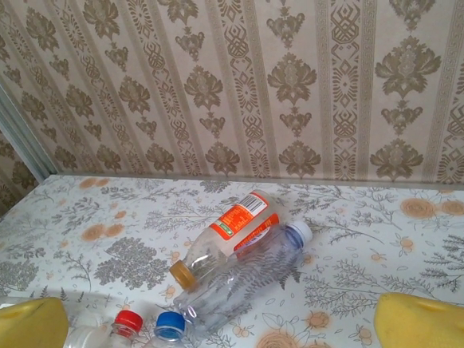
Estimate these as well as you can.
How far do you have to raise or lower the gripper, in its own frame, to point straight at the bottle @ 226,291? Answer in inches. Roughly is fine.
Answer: 8 inches down
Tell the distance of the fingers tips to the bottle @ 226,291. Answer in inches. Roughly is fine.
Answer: roughly 12 inches
